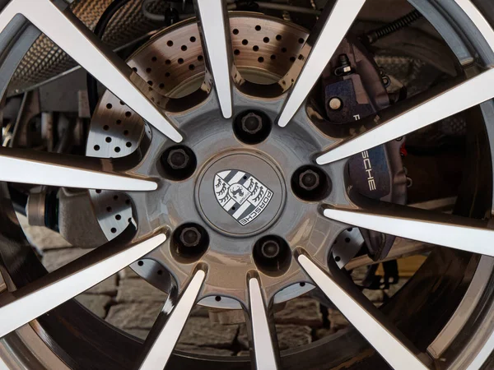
the brake caliper at x=359, y=104 camera distance:
87.8 cm
point x=140, y=36 to point x=6, y=299 depth separation:
22.9 cm
depth reading for the brake disc at x=180, y=80:
89.7 cm
estimated 3D distance, point x=140, y=36 to the brake disc at x=180, y=80:
15.0 cm
camera-to-point x=39, y=11 distance:
75.1 cm
the wheel center cap at x=240, y=193 camera range:
82.2 cm
